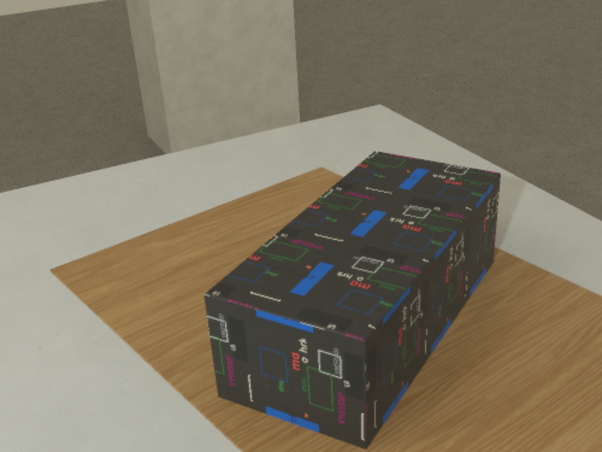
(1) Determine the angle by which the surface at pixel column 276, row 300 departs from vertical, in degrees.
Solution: 90°
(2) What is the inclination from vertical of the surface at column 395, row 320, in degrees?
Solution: 0°
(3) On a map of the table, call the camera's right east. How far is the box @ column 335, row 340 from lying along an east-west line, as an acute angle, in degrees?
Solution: 60°
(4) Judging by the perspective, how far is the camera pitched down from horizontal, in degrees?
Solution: 28°
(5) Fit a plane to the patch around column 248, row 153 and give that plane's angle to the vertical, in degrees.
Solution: 90°
